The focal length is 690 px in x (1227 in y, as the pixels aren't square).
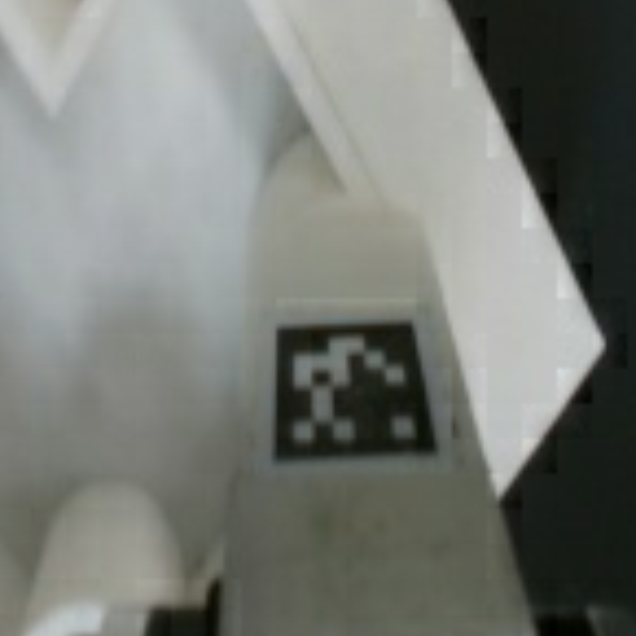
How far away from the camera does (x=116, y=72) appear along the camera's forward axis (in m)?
0.14

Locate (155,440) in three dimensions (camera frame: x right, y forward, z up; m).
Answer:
(-0.038, 0.162, -0.016)

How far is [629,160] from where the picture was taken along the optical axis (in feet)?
0.51

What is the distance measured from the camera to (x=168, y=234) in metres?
0.15

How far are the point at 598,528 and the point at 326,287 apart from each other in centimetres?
11.2

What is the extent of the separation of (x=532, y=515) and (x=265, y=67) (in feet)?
0.30

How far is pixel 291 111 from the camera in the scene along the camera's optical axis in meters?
0.15

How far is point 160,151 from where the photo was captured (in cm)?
14.6

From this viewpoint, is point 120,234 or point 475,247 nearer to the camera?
point 475,247

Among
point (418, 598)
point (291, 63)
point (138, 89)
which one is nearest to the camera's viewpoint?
point (418, 598)

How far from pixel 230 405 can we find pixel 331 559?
9.4 cm

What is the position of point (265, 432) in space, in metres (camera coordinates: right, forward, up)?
(-0.006, 0.080, -0.007)

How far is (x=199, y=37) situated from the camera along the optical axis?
0.461 feet

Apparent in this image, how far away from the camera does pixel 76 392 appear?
0.516ft

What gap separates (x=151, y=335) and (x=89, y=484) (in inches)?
1.04

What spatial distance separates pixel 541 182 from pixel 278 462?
0.324 ft

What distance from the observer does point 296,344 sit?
89 mm

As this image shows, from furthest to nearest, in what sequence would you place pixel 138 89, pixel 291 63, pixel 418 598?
pixel 138 89 → pixel 291 63 → pixel 418 598

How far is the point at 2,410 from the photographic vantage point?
0.16 metres

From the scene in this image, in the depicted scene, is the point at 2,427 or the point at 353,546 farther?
the point at 2,427

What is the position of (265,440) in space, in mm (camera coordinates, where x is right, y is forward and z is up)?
(-6, 79, -8)

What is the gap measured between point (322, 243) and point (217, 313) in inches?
1.78

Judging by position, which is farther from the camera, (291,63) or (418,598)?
(291,63)
